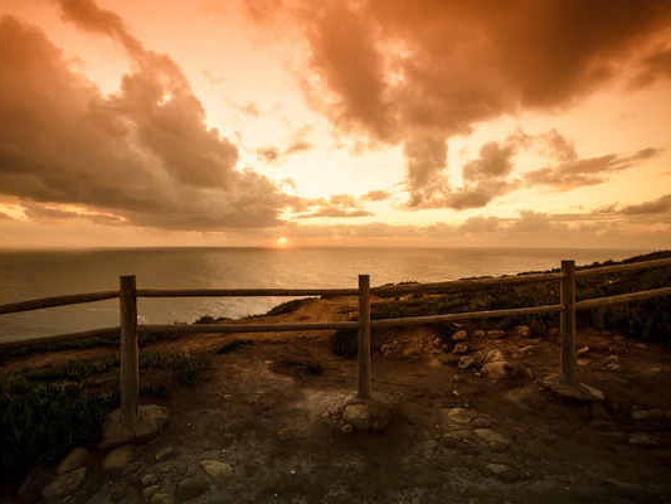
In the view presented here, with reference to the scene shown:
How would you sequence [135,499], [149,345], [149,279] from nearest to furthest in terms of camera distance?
[135,499]
[149,345]
[149,279]

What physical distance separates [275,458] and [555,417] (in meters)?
4.03

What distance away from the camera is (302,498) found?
334cm

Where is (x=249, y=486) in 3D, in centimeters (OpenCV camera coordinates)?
(-93, 254, 349)

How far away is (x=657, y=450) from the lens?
405 centimetres

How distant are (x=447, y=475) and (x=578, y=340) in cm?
528

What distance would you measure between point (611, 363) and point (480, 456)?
12.8ft

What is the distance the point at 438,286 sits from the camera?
5058 millimetres

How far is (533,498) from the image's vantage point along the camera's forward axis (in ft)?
11.0

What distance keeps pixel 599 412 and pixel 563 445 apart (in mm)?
1136

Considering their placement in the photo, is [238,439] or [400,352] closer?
[238,439]

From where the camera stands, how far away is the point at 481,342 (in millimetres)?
7774

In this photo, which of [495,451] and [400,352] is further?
[400,352]

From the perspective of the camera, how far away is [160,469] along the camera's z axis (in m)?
3.68

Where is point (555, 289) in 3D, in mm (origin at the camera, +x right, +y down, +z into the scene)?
(7034, 1218, 10822)

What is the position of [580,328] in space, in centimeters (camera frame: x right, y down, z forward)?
(556, 175, 769)

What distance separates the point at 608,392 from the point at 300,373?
509cm

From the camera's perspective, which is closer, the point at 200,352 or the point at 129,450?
the point at 129,450

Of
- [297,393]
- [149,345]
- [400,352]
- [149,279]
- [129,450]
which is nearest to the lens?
[129,450]

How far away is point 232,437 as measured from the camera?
428cm

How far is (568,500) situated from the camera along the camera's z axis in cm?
331

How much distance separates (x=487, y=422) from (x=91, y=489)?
491cm

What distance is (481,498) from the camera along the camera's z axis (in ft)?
11.0
